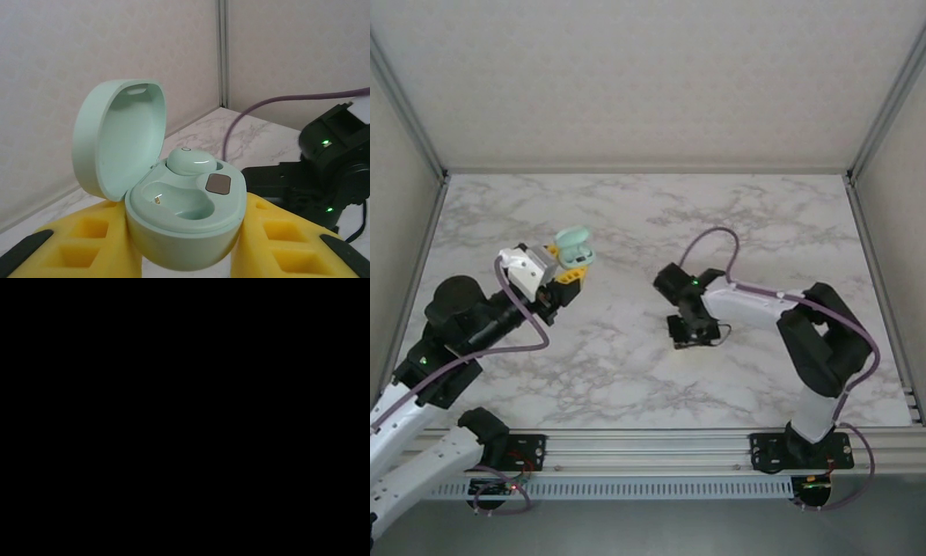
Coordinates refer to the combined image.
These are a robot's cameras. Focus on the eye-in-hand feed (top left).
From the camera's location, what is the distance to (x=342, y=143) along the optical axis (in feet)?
0.714

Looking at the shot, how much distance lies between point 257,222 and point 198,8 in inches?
32.80

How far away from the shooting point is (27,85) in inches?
19.54

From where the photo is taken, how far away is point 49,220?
545 millimetres

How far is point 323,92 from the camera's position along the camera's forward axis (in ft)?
2.338

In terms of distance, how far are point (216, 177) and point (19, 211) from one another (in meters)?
0.679

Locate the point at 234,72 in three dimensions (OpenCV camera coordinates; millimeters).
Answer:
(208, -273, 926)

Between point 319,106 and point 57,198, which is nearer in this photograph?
point 57,198

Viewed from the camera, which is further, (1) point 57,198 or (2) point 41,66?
(1) point 57,198

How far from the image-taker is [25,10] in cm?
45.2

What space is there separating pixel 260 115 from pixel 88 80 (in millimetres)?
662

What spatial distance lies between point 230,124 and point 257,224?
79.2 centimetres

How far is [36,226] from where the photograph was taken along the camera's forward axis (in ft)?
1.759

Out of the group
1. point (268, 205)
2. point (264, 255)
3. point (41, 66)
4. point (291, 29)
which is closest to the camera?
point (264, 255)

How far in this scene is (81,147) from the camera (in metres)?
0.058

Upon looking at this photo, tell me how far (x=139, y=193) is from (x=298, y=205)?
0.248 meters

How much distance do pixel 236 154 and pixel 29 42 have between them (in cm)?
58.7

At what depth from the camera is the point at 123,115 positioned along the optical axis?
0.085 metres

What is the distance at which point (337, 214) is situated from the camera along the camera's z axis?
0.853ft

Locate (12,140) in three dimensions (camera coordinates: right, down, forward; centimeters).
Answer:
(-39.5, 0.6, 51.4)

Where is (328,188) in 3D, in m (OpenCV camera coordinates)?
(0.150, 0.051, 0.230)

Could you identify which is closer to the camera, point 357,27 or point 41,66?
point 41,66

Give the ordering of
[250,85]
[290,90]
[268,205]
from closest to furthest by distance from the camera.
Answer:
[268,205]
[290,90]
[250,85]
